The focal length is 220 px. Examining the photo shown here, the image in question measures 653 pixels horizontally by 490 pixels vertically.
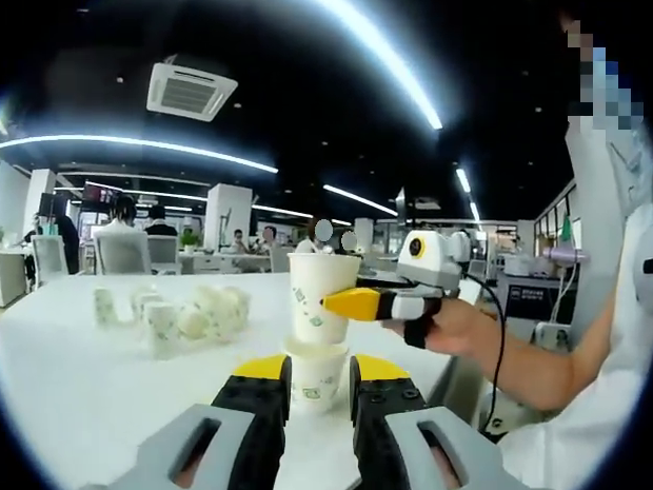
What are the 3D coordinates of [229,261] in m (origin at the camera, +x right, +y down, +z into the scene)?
(-1.412, 0.234, 3.014)

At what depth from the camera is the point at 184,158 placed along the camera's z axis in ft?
11.645

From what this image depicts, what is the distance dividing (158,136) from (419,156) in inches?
170.48

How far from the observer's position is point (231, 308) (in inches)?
13.94

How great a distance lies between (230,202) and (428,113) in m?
4.251

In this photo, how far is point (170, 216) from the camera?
4568mm

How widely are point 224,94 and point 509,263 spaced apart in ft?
12.545

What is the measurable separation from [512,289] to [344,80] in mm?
3023

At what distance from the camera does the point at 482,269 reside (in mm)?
4016

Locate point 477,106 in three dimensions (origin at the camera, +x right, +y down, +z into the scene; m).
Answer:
(1.776, -1.659, 1.801)

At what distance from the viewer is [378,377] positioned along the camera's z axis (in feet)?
0.271

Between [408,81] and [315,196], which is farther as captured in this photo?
[315,196]

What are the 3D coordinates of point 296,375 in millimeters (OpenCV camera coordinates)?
(-29, 124, 185)

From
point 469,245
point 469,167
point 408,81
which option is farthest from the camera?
point 469,167

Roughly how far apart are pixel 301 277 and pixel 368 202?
5.270 meters

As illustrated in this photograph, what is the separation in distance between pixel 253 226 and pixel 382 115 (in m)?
3.751

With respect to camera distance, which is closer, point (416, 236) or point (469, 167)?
point (416, 236)

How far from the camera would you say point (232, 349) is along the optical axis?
325 millimetres

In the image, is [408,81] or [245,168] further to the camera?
[245,168]

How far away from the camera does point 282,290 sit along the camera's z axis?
879 millimetres

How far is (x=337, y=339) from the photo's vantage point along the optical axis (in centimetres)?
20.2

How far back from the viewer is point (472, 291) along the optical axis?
1.001 metres

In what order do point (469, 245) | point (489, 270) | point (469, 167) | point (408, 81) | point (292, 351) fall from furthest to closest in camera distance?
point (489, 270) > point (469, 167) > point (408, 81) > point (469, 245) > point (292, 351)
